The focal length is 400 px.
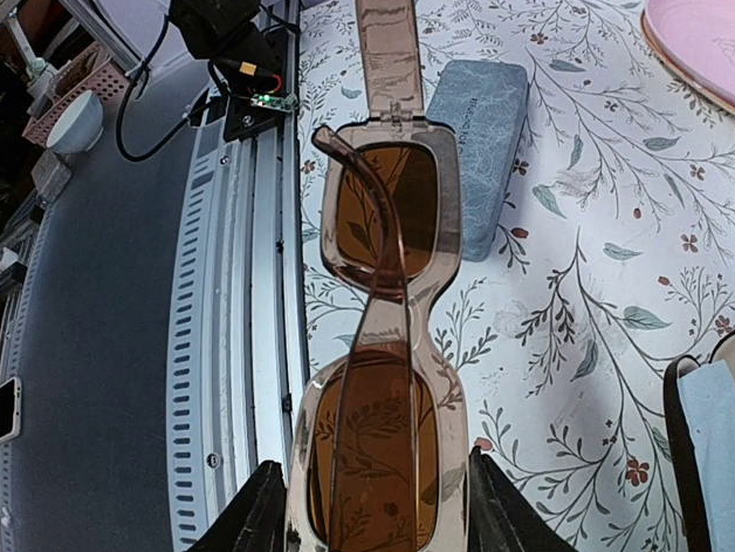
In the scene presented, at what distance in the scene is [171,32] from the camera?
521 mm

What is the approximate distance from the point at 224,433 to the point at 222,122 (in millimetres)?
326

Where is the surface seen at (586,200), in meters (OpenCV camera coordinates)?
(0.147, -0.050, 0.237)

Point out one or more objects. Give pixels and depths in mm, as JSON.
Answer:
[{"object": "grey-blue case", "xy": [486, 123], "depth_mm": 246}, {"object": "reddish-brown sunglasses", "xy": [380, 230], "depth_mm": 113}]

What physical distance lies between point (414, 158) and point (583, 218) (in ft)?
0.56

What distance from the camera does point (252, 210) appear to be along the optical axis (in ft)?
1.09

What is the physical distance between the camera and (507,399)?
0.21 meters

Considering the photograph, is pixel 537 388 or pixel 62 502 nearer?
pixel 537 388

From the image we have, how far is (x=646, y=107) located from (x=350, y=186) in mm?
284

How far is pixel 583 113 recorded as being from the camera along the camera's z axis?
26.3cm

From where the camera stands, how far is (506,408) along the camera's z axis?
0.677ft

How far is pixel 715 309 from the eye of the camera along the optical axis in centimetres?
17.9

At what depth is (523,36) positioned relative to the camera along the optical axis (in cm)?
31.7

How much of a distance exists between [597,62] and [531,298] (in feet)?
0.76

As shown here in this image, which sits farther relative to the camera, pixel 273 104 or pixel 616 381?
pixel 273 104

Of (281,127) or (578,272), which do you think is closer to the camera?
(578,272)

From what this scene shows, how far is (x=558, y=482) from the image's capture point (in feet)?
0.59

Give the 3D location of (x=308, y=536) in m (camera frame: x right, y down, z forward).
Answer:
(-0.013, 0.055, 0.072)
